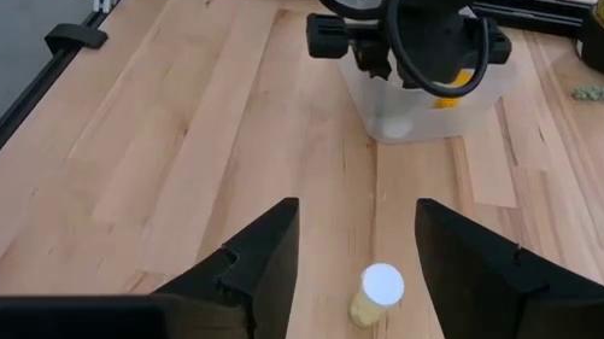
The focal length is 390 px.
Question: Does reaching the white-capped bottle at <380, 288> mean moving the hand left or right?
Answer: right

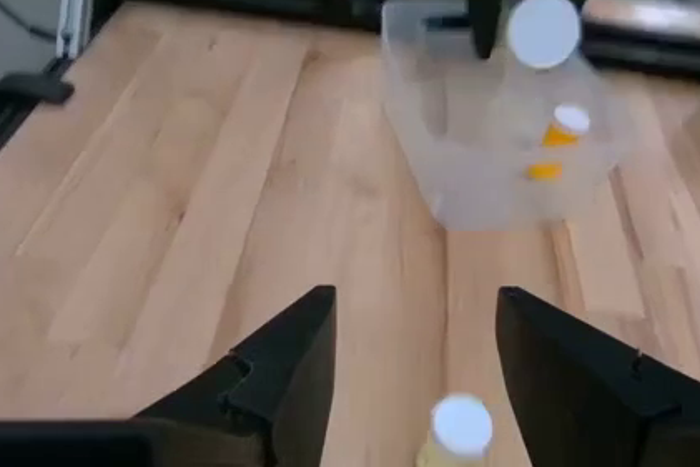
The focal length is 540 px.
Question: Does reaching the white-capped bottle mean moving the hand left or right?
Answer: right

